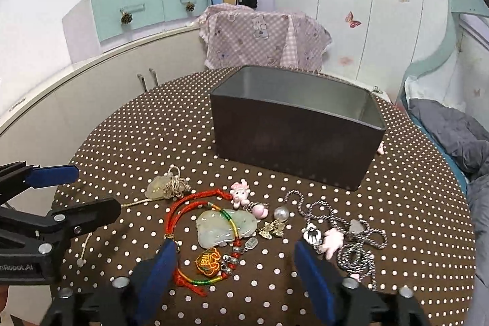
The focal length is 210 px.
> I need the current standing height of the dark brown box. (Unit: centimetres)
It's 6.8 cm tall.
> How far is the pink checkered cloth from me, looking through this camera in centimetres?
It's roughly 85.5 cm from the lens.
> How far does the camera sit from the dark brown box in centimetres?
Roughly 13.7 cm from the viewpoint.
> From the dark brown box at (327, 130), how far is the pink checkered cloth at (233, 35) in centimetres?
Looks like 103.3 cm.
